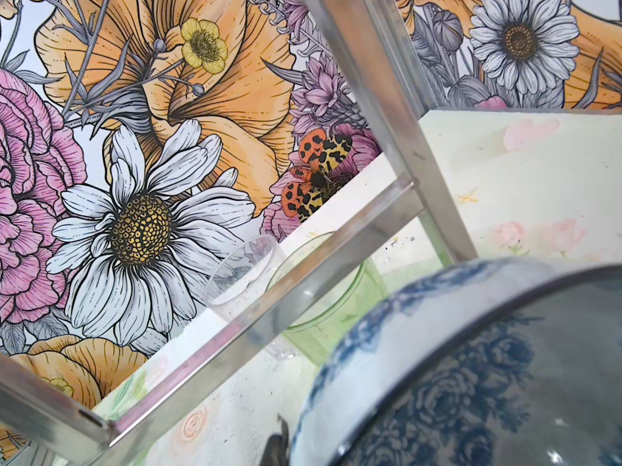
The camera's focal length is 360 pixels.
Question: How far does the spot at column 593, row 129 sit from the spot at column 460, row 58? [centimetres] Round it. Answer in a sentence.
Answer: The distance of the spot at column 460, row 58 from the spot at column 593, row 129 is about 21 centimetres.

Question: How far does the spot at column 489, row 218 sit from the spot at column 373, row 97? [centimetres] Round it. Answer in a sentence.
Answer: The distance of the spot at column 373, row 97 from the spot at column 489, row 218 is about 24 centimetres.

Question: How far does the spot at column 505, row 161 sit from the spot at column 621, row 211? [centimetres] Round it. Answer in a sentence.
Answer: The distance of the spot at column 621, row 211 from the spot at column 505, row 161 is about 12 centimetres.

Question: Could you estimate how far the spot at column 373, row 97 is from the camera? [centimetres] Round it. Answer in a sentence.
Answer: The spot at column 373, row 97 has a depth from the camera of 13 centimetres.

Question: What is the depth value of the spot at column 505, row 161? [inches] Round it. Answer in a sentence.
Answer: Measured from the camera, the spot at column 505, row 161 is 14 inches away.

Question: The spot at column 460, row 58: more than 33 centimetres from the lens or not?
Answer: Yes.

